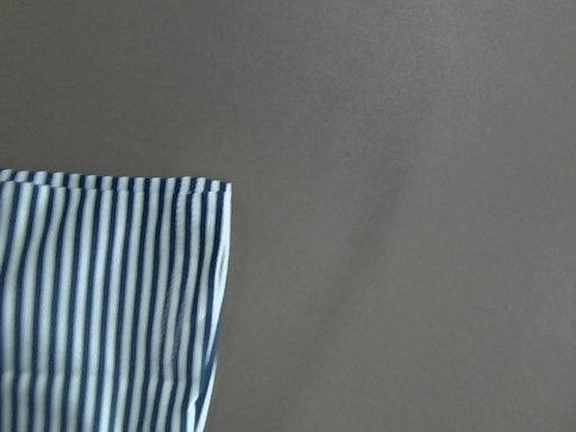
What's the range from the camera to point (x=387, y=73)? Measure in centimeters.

24.9

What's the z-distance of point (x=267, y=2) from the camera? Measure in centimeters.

24.1

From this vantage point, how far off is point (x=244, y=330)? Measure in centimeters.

23.9

